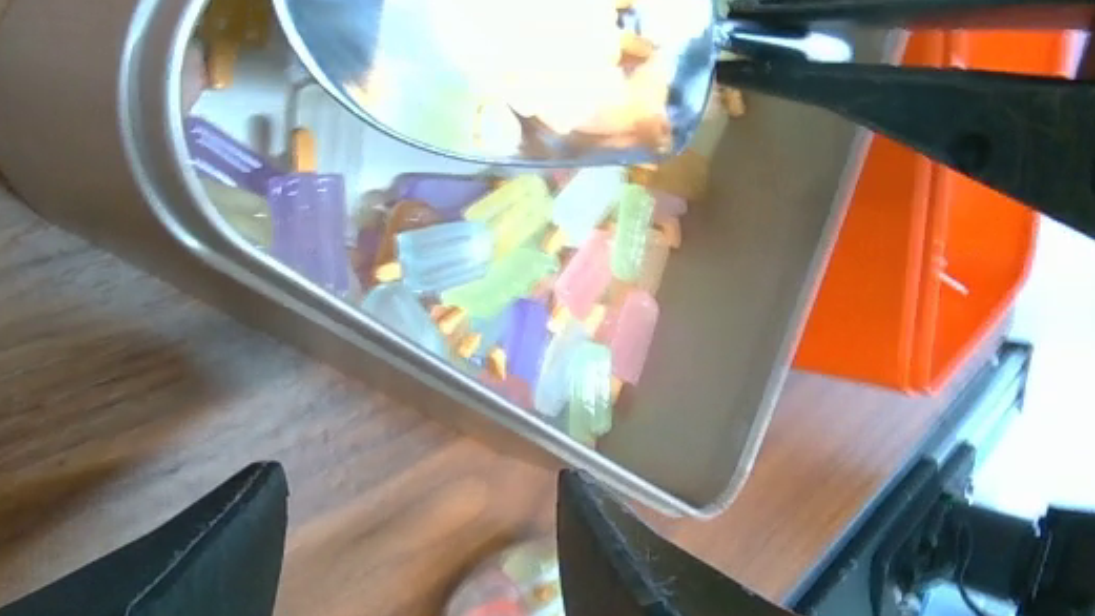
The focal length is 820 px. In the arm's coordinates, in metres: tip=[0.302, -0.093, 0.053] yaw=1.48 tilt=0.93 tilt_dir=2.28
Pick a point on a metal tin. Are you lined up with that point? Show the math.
Metal tin: at (80, 99)
Going straight down, the gripper lands at: (283, 423)
Offset right in the image ≈ -0.054 m
Offset up in the image ≈ 0.063 m
Image right, in the arm's axes = (cos(yaw), sin(yaw)) = (cos(1.48), sin(1.48)) = (0.091, 0.996)
Image up, in the arm's axes = (-sin(yaw), cos(yaw)) = (-0.996, 0.091)
Move = offset right × image right + offset up × image up = -0.054 × (0.091, 0.996) + 0.063 × (-0.996, 0.091) = (-0.068, -0.048) m
Target = tip + move = (0.302, -0.093) + (-0.068, -0.048) = (0.234, -0.141) m
Distance to move = √((-0.068)² + (-0.048)²) = 0.083 m
Lined up (within 0.02 m)? 0.083 ≥ 0.02, so no
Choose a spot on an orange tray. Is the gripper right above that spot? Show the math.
Orange tray: at (930, 257)
Going straight down, the gripper lands at: (283, 423)
Offset right in the image ≈ 0.253 m
Offset up in the image ≈ 0.023 m
Image right, in the arm's axes = (cos(yaw), sin(yaw)) = (cos(1.48), sin(1.48)) = (0.091, 0.996)
Image up, in the arm's axes = (-sin(yaw), cos(yaw)) = (-0.996, 0.091)
Move = offset right × image right + offset up × image up = 0.253 × (0.091, 0.996) + 0.023 × (-0.996, 0.091) = (0.000, 0.254) m
Target = tip + move = (0.302, -0.093) + (0.000, 0.254) = (0.302, 0.161) m
Distance to move = √(0.000² + 0.254²) = 0.254 m
Lined up (within 0.02 m)? 0.254 ≥ 0.02, so no
